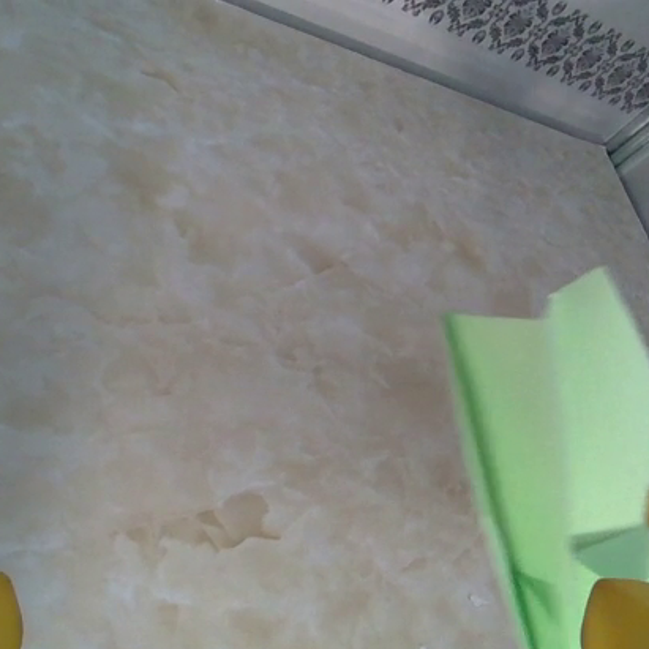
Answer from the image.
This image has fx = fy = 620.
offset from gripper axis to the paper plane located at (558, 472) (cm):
9 right; 6 down
